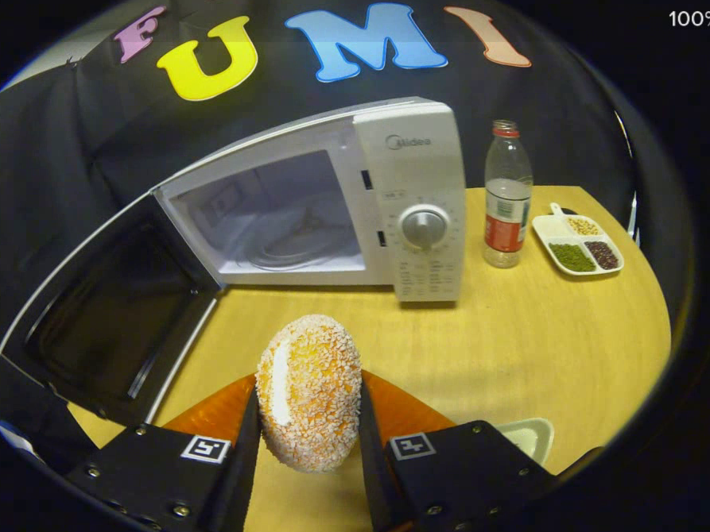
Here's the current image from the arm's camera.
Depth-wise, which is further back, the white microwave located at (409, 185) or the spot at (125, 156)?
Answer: The spot at (125, 156) is deeper.
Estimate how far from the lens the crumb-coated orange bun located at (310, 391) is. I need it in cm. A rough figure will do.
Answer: The depth is 11 cm.
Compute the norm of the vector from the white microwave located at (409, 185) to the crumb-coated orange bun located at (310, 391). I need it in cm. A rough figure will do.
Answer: I'd say 17 cm.
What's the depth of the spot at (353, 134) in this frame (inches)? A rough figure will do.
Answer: Around 7 in.
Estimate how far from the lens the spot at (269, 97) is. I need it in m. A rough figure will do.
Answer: About 0.47 m.
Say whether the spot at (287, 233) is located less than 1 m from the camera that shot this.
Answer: Yes
